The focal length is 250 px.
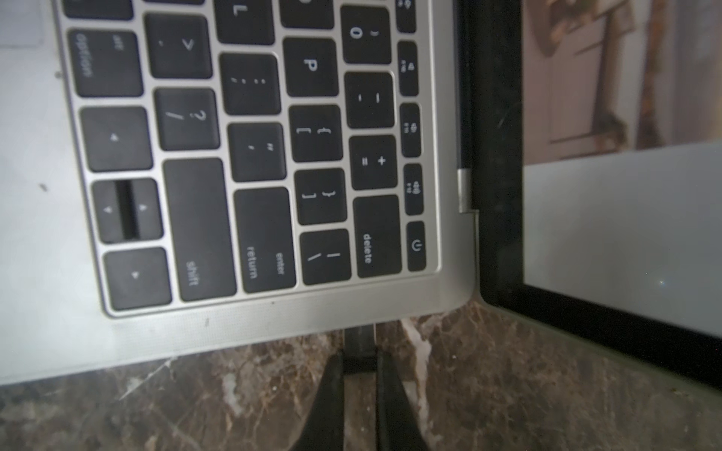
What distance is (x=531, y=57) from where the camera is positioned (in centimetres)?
7.2

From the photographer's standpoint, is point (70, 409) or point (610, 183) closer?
point (610, 183)

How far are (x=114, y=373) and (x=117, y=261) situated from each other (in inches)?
1.54

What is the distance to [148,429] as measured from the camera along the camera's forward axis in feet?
0.285

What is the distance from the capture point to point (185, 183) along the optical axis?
75 millimetres

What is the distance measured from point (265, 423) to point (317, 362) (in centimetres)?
2.8

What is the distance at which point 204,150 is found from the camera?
0.247 ft

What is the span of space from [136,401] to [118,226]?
57mm

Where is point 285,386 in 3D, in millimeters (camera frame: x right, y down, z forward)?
(-28, 57, 95)

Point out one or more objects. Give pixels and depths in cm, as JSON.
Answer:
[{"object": "small black wireless mouse receiver", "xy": [359, 343], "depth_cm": 9.8}]

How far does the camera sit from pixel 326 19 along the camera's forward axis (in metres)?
0.079

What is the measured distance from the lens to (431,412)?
0.108 meters

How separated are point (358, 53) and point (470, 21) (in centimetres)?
4.0

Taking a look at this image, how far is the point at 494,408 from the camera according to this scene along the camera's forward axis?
11.4 centimetres

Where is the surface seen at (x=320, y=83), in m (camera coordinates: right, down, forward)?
(-0.012, -0.041, 0.080)

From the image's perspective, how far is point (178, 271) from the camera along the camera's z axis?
77 millimetres

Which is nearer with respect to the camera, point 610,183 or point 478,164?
point 610,183
